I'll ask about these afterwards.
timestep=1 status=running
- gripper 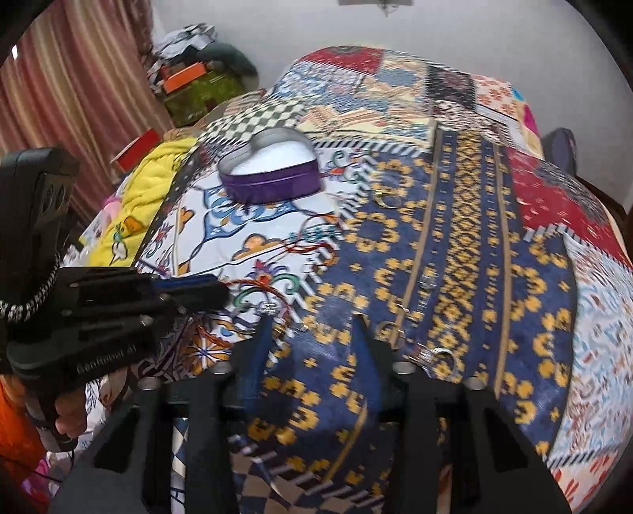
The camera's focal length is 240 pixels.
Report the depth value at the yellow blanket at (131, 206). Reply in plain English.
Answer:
428 millimeters or so.
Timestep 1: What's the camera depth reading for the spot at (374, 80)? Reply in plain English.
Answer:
The depth is 502 millimeters.
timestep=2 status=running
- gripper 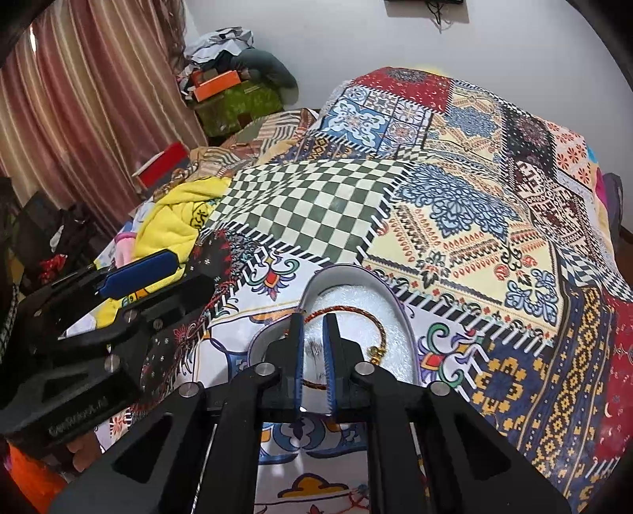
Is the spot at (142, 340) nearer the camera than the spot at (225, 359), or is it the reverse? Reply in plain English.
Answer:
Going with the spot at (142, 340).
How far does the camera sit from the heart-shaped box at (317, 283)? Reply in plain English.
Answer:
158 millimeters, roughly.
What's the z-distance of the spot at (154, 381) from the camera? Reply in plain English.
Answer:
The spot at (154, 381) sits about 185 millimeters away.
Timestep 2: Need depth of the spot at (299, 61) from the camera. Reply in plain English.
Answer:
About 1141 millimeters.
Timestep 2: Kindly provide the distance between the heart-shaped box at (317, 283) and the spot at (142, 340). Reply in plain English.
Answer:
roughly 110 millimeters
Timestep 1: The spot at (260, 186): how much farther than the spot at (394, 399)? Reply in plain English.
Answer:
Just about 141 millimeters.
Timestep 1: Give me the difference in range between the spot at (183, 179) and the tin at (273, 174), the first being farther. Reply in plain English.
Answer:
My estimate is 111 millimeters.
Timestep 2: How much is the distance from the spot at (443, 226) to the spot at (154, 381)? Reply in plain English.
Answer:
That's roughly 297 millimeters.
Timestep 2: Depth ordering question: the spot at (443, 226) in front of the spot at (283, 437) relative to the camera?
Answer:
no
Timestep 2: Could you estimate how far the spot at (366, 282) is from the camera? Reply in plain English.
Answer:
Close to 156 millimeters.
